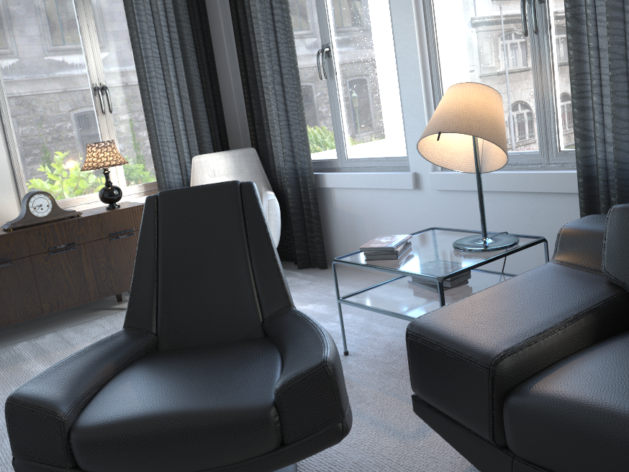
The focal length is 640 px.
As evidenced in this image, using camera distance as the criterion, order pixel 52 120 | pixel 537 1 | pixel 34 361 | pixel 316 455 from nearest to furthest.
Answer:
1. pixel 316 455
2. pixel 537 1
3. pixel 34 361
4. pixel 52 120

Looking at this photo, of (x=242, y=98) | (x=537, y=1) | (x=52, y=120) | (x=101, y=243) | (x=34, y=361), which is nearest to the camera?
(x=537, y=1)

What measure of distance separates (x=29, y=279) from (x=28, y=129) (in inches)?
38.9

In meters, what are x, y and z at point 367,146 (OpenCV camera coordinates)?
(0.31, -0.52, 3.70)

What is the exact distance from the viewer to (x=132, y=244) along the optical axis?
371 centimetres

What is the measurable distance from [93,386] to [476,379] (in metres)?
0.99

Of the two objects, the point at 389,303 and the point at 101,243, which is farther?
the point at 101,243

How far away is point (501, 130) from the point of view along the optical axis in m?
2.20

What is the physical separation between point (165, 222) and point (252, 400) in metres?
0.78

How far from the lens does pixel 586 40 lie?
2357mm

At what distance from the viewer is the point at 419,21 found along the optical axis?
3130mm

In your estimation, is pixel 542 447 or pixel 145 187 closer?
pixel 542 447

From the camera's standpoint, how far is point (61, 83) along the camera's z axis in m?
3.89

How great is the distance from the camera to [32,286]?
3.40m

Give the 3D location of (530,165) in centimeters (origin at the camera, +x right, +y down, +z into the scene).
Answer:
(95, -31, 283)

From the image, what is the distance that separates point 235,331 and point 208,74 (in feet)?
9.13

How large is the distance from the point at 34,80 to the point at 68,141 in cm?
41

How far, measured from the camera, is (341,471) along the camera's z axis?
5.96 ft

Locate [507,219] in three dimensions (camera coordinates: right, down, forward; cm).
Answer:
(88, -8, 295)

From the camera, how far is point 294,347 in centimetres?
167

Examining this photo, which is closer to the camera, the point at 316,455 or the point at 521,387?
the point at 521,387

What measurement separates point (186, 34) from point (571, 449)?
3611 mm

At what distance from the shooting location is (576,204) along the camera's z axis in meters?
2.65
